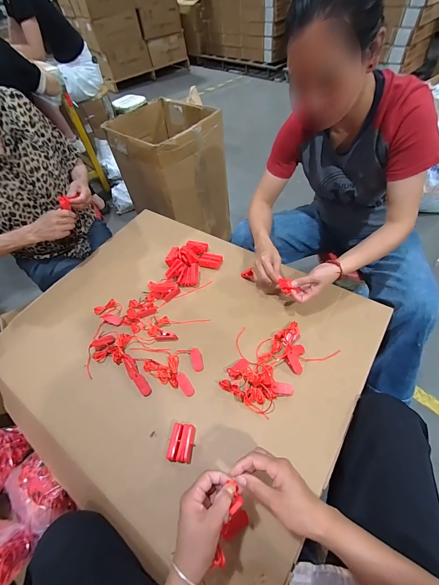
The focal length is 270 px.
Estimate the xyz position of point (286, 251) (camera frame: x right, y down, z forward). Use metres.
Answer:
(0.221, -0.135, 0.880)

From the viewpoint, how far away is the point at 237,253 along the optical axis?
0.790 m

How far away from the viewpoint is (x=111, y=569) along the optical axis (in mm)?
429

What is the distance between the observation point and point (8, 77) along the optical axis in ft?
3.825

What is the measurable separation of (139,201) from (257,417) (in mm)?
1033

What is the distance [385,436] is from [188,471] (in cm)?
34.5

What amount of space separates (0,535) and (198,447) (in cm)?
43.2

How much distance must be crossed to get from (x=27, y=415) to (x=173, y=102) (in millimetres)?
1253

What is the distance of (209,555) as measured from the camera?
1.065 feet

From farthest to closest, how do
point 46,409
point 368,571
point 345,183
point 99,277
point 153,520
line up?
1. point 99,277
2. point 345,183
3. point 46,409
4. point 153,520
5. point 368,571

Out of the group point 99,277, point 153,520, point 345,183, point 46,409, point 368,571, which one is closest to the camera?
point 368,571

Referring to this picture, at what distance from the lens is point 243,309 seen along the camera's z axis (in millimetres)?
672

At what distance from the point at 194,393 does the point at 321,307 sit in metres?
0.357

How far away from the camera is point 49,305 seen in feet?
2.423

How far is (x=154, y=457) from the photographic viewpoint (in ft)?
1.634

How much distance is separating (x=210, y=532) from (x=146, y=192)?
1.085 meters

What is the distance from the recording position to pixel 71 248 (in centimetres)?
91.7

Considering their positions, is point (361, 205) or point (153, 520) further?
point (361, 205)

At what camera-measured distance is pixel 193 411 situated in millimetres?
534

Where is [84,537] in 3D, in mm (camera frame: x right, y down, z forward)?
(-230, 418, 455)

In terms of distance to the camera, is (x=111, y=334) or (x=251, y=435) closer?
(x=251, y=435)

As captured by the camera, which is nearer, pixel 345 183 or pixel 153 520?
pixel 153 520

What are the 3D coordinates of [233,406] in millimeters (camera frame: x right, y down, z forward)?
(27, 227, 532)
